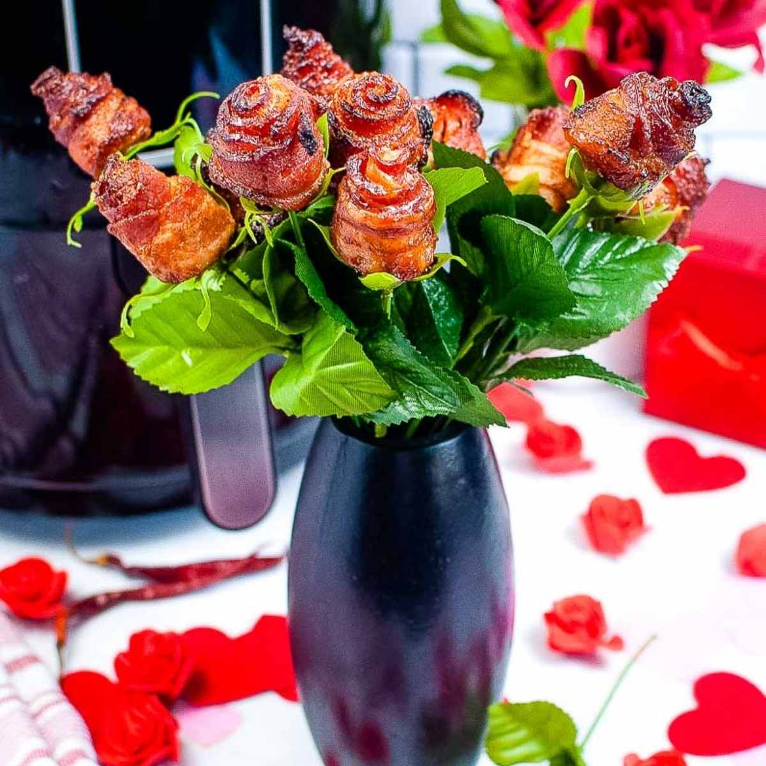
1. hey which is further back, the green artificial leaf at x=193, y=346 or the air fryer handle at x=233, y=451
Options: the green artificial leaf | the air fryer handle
the air fryer handle
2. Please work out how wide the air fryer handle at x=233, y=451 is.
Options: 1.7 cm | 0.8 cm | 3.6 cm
3.6 cm
